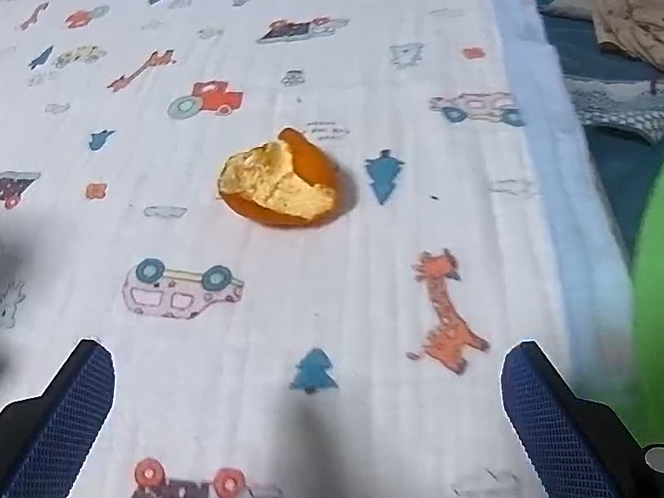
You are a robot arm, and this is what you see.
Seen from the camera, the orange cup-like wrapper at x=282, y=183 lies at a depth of two hundred twenty-two millimetres.
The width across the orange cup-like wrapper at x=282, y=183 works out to forty-six millimetres.
